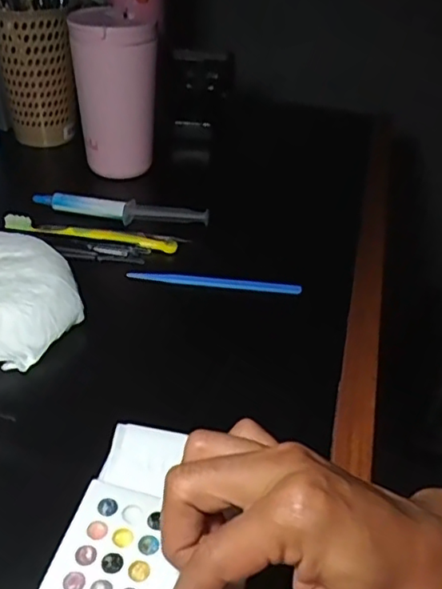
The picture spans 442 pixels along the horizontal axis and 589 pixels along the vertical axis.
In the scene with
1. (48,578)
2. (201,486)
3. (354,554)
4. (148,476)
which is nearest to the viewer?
(354,554)

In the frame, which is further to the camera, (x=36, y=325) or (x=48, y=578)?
(x=36, y=325)

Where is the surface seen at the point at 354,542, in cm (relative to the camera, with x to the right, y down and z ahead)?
(5.1, 9.4, 22.3)

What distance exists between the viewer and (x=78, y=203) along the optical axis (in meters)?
0.548

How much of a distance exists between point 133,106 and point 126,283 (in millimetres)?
188

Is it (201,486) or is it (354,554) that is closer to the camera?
(354,554)

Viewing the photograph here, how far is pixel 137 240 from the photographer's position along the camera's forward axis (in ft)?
1.675

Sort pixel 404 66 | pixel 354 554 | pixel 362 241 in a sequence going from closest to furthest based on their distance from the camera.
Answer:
pixel 354 554, pixel 362 241, pixel 404 66

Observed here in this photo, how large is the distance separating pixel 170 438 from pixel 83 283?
0.186 meters

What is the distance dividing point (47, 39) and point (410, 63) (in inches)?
21.73

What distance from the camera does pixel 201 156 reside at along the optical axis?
0.692 metres

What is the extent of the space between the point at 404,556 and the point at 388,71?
2.914 feet

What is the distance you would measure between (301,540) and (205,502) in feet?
0.150

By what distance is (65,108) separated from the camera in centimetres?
64.8

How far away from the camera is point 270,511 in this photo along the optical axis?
0.228 metres

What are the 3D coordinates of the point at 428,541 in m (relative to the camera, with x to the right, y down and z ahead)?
(0.085, 0.101, 0.242)

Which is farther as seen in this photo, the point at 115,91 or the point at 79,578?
the point at 115,91

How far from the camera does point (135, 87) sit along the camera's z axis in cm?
55.0

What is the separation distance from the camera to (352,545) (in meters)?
0.222

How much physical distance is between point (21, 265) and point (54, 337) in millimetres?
65

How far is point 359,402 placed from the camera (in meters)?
0.390

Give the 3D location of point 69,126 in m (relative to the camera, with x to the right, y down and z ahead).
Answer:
(-0.172, -0.189, 0.663)

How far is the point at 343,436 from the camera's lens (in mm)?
363
